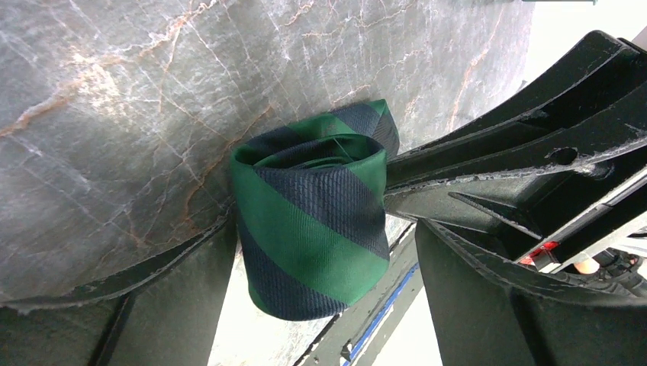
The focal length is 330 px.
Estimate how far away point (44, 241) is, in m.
0.099
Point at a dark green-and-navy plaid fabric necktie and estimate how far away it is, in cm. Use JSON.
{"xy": [329, 255], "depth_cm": 12.2}
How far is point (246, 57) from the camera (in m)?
0.136
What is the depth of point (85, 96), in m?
0.097
